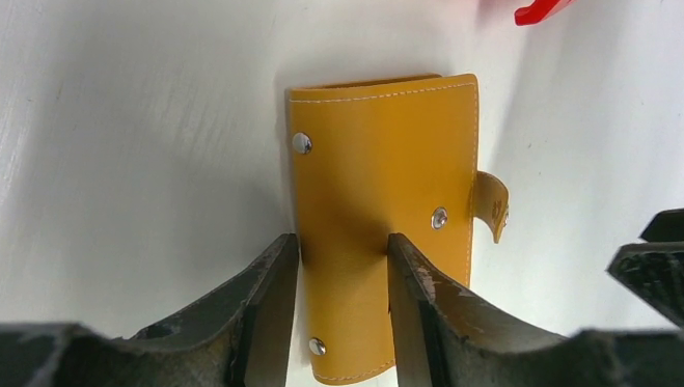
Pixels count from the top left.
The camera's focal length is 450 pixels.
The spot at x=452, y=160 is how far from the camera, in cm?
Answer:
Looks like 17.0cm.
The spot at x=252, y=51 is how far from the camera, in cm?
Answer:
Looks like 13.0cm.
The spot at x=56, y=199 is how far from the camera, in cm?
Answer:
Looks like 10.9cm.
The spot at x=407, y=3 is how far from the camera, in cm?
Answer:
Looks like 16.1cm.
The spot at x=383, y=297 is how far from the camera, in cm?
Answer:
Looks like 16.5cm.
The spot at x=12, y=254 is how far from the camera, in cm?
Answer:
Looks like 10.6cm.
